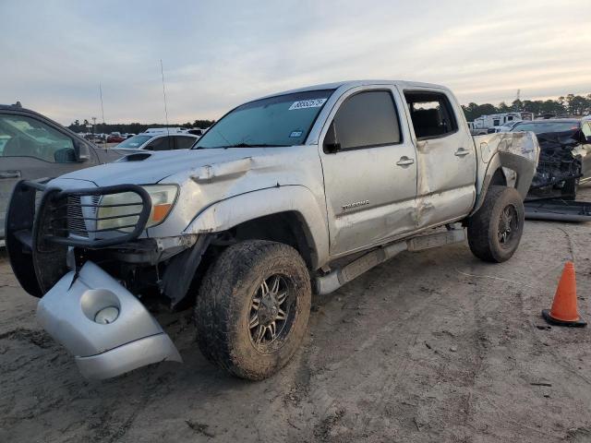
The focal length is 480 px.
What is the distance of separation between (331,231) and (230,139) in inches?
51.9

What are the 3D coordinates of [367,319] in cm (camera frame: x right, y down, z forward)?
(63, 85, 414)

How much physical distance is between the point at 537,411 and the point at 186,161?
8.56 feet

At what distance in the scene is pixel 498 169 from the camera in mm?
5762

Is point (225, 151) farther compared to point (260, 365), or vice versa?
point (225, 151)

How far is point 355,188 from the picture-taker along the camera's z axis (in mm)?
3736

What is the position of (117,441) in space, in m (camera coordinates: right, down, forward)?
(-0.97, 1.20, 2.61)

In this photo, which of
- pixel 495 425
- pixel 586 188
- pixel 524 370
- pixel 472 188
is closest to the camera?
pixel 495 425

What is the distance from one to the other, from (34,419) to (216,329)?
1.21m

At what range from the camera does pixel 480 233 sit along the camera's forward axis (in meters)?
5.31

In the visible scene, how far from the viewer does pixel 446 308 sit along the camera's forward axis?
4.33 metres

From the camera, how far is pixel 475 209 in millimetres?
5230

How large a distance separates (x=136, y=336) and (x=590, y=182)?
12795mm

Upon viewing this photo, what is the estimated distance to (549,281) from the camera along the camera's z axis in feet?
16.4

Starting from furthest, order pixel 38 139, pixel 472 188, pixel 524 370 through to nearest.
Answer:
pixel 38 139
pixel 472 188
pixel 524 370

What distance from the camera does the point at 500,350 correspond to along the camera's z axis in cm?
348

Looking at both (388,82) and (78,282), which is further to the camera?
(388,82)

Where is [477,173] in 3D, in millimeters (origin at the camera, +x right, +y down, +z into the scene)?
(1955, -510, 5141)

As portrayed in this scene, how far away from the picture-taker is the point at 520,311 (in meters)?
4.20

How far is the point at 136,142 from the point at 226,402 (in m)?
10.3

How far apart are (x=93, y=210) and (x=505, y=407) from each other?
105 inches

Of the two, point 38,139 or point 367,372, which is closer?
point 367,372

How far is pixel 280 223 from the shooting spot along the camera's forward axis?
11.6ft
